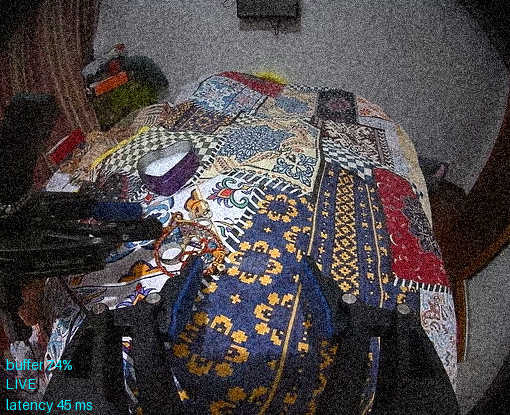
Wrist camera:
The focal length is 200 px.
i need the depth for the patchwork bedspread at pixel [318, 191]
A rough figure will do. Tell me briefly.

23 cm, roughly.

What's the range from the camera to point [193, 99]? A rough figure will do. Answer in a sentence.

I'd estimate 49 cm.

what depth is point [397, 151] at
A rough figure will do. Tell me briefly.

About 40 cm.

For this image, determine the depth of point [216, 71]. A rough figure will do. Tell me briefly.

Roughly 121 cm from the viewpoint.

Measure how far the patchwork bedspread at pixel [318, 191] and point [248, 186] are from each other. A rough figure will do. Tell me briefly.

About 9 cm.

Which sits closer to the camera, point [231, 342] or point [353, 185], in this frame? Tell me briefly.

point [231, 342]

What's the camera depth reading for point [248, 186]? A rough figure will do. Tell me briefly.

Roughly 22 cm from the viewpoint.

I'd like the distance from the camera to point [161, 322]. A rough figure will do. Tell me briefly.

About 6 cm.

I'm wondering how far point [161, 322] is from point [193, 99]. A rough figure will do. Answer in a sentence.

The distance is about 58 cm.

